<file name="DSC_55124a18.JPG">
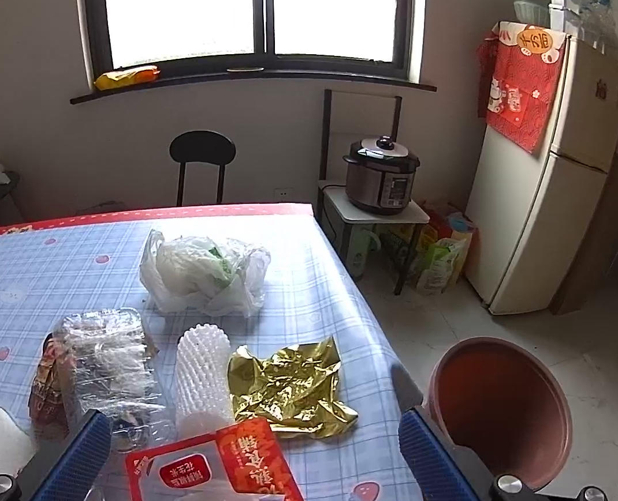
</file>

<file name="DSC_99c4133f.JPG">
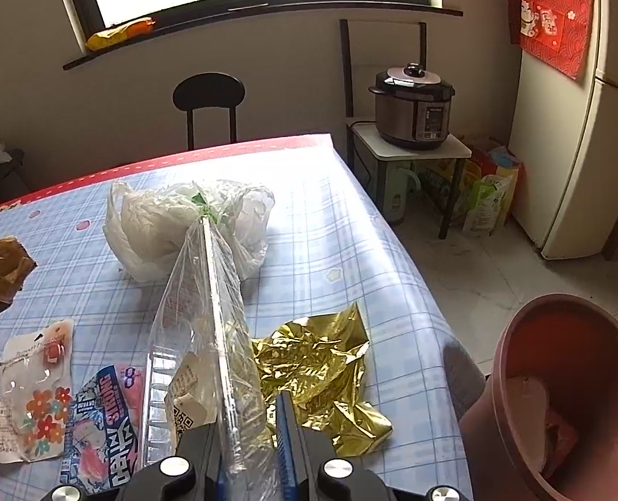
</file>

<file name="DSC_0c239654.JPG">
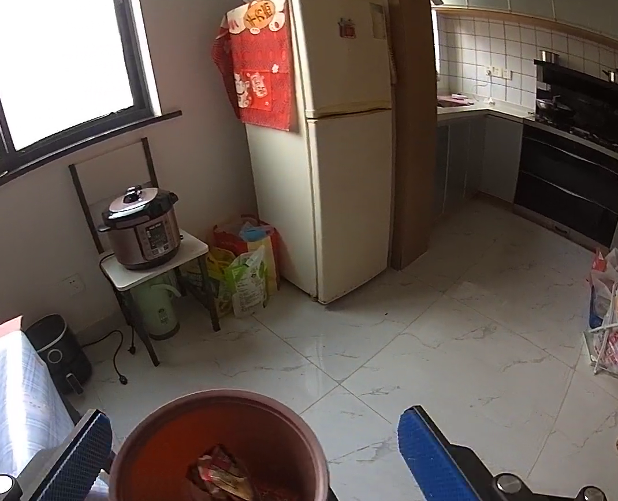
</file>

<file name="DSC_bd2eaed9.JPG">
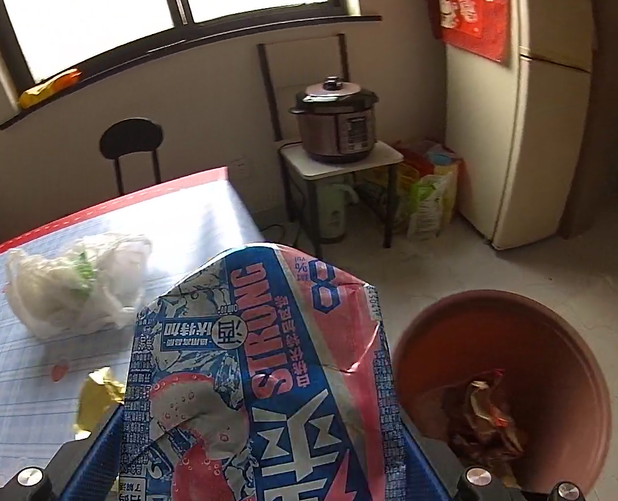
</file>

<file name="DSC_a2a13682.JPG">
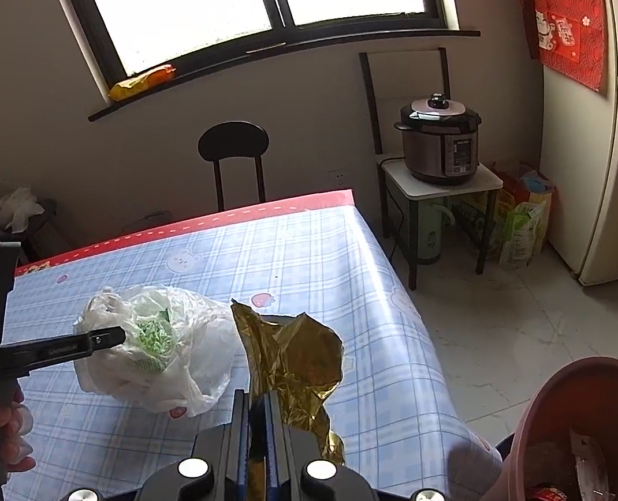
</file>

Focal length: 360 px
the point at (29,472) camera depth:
255mm
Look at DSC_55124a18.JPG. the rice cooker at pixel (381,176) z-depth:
1293mm
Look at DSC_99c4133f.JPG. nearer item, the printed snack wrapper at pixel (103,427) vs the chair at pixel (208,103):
the printed snack wrapper
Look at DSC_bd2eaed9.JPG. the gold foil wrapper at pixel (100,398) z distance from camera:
245mm
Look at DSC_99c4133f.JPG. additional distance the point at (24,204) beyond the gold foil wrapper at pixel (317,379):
328mm
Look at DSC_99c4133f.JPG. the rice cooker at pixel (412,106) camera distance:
1071mm
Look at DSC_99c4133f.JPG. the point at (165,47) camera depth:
1099mm
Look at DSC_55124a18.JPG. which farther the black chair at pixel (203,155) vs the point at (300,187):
the point at (300,187)
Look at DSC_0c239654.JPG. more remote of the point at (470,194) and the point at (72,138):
the point at (470,194)
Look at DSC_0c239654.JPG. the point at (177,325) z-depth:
1558mm
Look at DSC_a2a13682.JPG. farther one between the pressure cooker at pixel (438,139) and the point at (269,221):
the pressure cooker at pixel (438,139)
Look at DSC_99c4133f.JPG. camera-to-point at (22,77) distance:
950mm
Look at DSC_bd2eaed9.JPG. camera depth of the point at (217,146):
1419mm
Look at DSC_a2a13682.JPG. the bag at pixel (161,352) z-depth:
283mm
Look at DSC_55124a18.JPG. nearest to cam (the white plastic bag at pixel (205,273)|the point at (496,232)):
the white plastic bag at pixel (205,273)
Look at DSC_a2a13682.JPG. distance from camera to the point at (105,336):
266mm
